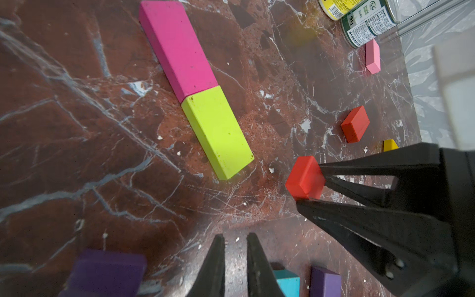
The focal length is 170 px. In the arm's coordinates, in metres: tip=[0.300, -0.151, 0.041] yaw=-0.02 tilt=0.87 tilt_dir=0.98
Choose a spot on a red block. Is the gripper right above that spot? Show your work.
Red block: pixel (305, 181)
Spot straight below the gripper: (213, 231)
Gap right in the image ≈ 0.059 m
Gap up in the image ≈ 0.033 m
Image right, in the arm's axes = (cos(yaw), sin(yaw)) = (cos(-0.02), sin(-0.02)) = (1.000, -0.020)
Image up, in the arm's axes = (-sin(yaw), cos(yaw)) = (0.020, 1.000)
Move = gap right · image right + gap up · image up = 0.059 · (1.000, -0.020) + 0.033 · (0.020, 1.000) = (0.060, 0.032) m
New position = tip + move = (0.300, -0.151) + (0.060, 0.032) = (0.360, -0.119) m
Length of the move = √(0.060² + 0.032²) = 0.068 m
Lined up (within 0.02 m)? 0.068 ≥ 0.02, so no
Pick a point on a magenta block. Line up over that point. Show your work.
Magenta block: pixel (164, 20)
Spot straight below the gripper: (213, 231)
Gap right in the image ≈ -0.049 m
Gap up in the image ≈ 0.128 m
Image right, in the arm's axes = (cos(yaw), sin(yaw)) = (cos(-0.02), sin(-0.02)) = (1.000, -0.020)
Image up, in the arm's axes = (-sin(yaw), cos(yaw)) = (0.020, 1.000)
Move = gap right · image right + gap up · image up = -0.049 · (1.000, -0.020) + 0.128 · (0.020, 1.000) = (-0.046, 0.129) m
New position = tip + move = (0.300, -0.151) + (-0.046, 0.129) = (0.254, -0.022) m
Length of the move = √((-0.046)² + 0.129²) = 0.137 m
Lined up before the move (within 0.02 m)? 0.137 ≥ 0.02, so no
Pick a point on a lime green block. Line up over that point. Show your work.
Lime green block: pixel (211, 119)
Spot straight below the gripper: (213, 231)
Gap right in the image ≈ -0.012 m
Gap up in the image ≈ 0.073 m
Image right, in the arm's axes = (cos(yaw), sin(yaw)) = (cos(-0.02), sin(-0.02)) = (1.000, -0.020)
Image up, in the arm's axes = (-sin(yaw), cos(yaw)) = (0.020, 1.000)
Move = gap right · image right + gap up · image up = -0.012 · (1.000, -0.020) + 0.073 · (0.020, 1.000) = (-0.011, 0.073) m
New position = tip + move = (0.300, -0.151) + (-0.011, 0.073) = (0.289, -0.078) m
Length of the move = √((-0.011)² + 0.073²) = 0.074 m
Lined up before the move (within 0.02 m)? 0.074 ≥ 0.02, so no
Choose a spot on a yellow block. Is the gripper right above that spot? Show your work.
Yellow block: pixel (388, 143)
Spot straight below the gripper: (213, 231)
Gap right in the image ≈ 0.356 m
Gap up in the image ≈ 0.107 m
Image right, in the arm's axes = (cos(yaw), sin(yaw)) = (cos(-0.02), sin(-0.02)) = (1.000, -0.020)
Image up, in the arm's axes = (-sin(yaw), cos(yaw)) = (0.020, 1.000)
Move = gap right · image right + gap up · image up = 0.356 · (1.000, -0.020) + 0.107 · (0.020, 1.000) = (0.358, 0.100) m
New position = tip + move = (0.300, -0.151) + (0.358, 0.100) = (0.658, -0.051) m
Length of the move = √(0.358² + 0.100²) = 0.372 m
Lined up (within 0.02 m)? 0.372 ≥ 0.02, so no
